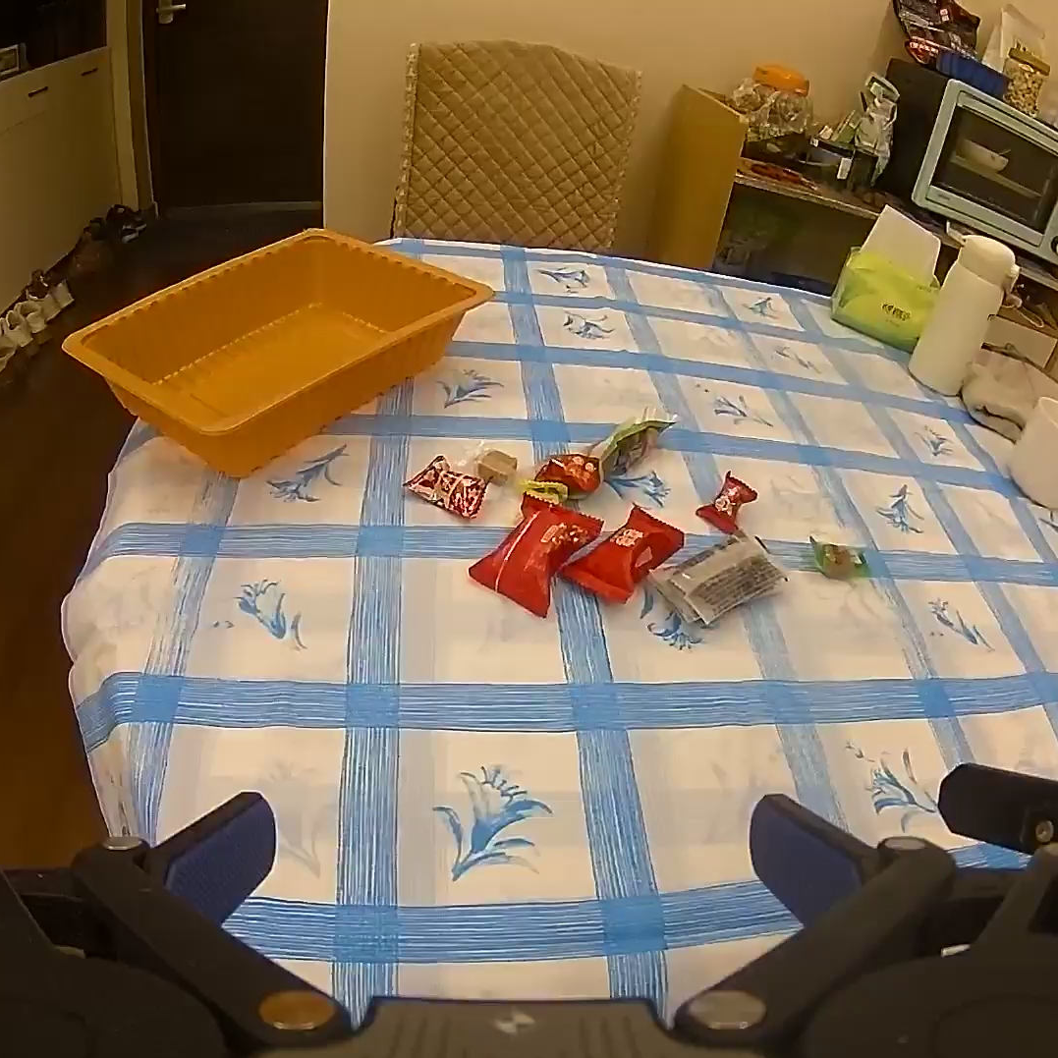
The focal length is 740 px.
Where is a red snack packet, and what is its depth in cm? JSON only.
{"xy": [642, 542], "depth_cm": 41.8}
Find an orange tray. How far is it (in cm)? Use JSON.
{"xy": [239, 361], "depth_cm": 55.2}
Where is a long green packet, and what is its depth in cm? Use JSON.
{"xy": [877, 299], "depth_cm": 72.0}
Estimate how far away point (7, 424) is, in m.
1.654
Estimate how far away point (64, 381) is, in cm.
180.8
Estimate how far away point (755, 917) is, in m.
0.307
